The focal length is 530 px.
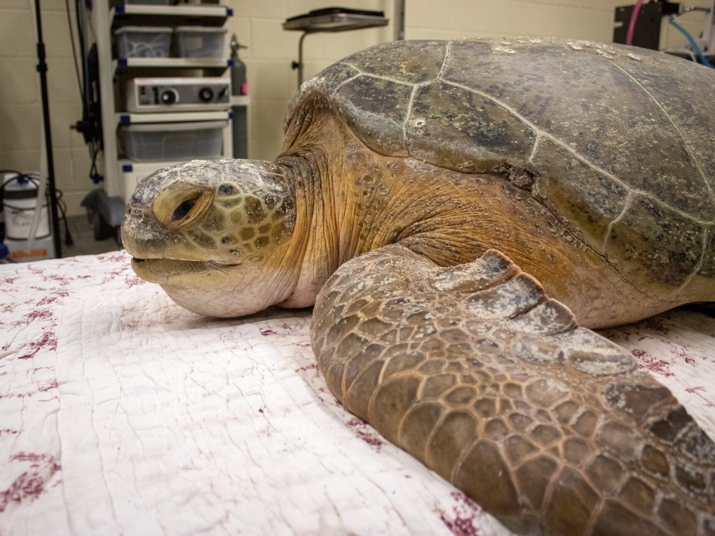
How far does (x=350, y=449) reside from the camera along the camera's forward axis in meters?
0.65

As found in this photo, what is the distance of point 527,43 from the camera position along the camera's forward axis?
3.72 ft

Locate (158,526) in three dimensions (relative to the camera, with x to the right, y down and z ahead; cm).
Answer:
(-20, 26, 52)

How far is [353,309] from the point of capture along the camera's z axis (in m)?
0.76

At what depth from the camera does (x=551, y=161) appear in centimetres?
90

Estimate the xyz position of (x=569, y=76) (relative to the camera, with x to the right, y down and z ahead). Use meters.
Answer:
(0.40, -0.36, 1.01)

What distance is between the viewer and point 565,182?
89cm

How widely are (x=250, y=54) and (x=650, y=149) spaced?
7.88ft

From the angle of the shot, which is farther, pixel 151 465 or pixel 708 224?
pixel 708 224

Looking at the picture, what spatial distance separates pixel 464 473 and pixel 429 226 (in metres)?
0.51

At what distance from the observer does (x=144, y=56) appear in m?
2.06

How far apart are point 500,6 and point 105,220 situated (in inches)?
109

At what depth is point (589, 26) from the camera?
3.77 m

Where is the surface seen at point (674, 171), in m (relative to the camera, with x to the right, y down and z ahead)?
(0.56, -0.17, 0.95)

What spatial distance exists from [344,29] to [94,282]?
1.78 meters

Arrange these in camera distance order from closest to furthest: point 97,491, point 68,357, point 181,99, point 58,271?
1. point 97,491
2. point 68,357
3. point 58,271
4. point 181,99

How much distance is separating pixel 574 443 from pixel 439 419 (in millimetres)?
135

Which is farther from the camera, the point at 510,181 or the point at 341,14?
the point at 341,14

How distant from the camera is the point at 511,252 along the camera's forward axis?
0.93 metres

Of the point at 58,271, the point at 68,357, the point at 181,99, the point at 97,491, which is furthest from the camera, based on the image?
the point at 181,99

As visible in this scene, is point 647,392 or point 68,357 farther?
point 68,357

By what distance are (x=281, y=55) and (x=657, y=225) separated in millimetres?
2494

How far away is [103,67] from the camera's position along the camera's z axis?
2148 mm
